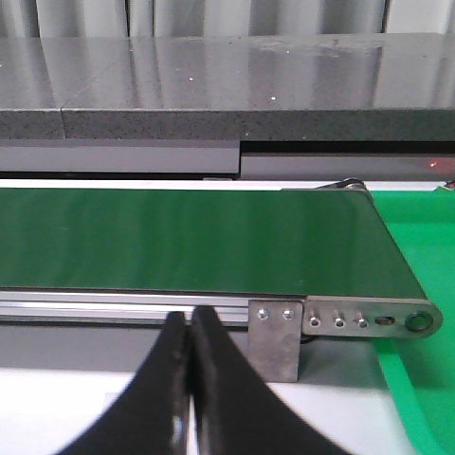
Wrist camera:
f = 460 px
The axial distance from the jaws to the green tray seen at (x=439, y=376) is 15 centimeters.
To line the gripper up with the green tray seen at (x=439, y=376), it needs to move 16 centimeters right.
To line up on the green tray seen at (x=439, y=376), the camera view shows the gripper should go down.
